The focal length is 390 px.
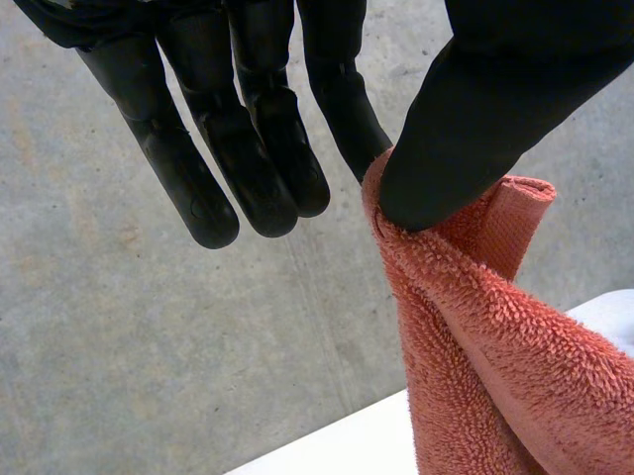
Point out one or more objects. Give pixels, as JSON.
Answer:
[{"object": "towel", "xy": [475, 346]}]

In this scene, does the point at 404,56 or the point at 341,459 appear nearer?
the point at 341,459

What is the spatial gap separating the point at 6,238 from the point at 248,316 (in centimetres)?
37.4

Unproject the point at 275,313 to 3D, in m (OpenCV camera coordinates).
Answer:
(-0.071, 0.123, 0.659)

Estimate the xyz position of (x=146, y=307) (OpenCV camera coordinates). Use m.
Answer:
(-0.270, 0.104, 0.608)

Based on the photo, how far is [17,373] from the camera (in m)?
0.559

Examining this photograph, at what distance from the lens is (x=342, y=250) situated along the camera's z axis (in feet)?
2.285

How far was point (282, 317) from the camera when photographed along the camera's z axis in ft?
2.171

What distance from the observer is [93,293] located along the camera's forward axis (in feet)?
1.936

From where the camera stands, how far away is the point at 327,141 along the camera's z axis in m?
0.702

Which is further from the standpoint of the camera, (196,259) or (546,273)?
(546,273)

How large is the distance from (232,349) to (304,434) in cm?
19.3

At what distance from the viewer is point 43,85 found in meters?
0.590

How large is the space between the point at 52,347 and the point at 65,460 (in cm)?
16.6

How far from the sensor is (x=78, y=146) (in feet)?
1.959

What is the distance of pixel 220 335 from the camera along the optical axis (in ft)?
2.078

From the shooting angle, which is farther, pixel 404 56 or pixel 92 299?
pixel 404 56

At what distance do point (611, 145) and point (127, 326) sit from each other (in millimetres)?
1060
